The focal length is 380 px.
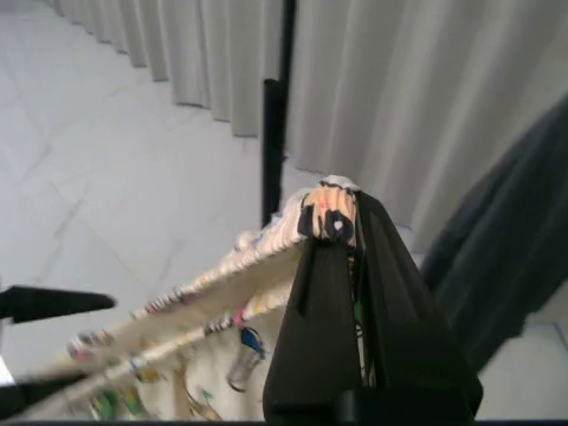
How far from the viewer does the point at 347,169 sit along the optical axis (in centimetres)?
143.6

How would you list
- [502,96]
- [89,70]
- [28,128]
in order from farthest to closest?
[89,70] → [28,128] → [502,96]

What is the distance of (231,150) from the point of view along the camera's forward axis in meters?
1.687

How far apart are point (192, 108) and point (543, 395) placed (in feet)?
5.888

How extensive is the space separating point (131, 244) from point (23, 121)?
0.928m

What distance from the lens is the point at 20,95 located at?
6.206ft

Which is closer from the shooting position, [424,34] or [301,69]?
[424,34]

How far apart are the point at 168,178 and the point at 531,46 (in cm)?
126.7

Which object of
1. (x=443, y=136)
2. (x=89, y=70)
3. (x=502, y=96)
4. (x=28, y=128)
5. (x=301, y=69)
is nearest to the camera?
(x=502, y=96)

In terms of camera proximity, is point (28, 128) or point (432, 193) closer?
point (432, 193)

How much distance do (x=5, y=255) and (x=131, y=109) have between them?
89.5 centimetres

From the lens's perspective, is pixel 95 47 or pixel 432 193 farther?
pixel 95 47

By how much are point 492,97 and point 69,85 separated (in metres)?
1.940

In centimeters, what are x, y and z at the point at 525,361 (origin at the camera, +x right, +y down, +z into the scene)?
(71.5, 44.0, 106.5)

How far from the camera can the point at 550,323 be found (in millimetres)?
1122

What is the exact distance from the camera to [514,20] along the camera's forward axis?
2.732 ft

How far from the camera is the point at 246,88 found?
1.593 m

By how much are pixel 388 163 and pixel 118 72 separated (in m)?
1.593

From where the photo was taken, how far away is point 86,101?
6.205 ft

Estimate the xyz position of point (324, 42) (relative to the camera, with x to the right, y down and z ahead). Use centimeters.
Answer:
(13.5, -55.6, 123.5)

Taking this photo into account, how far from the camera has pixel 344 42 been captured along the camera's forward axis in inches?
45.30

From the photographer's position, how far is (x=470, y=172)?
1.091 m

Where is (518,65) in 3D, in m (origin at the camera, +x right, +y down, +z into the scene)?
(0.569, -0.357, 0.876)
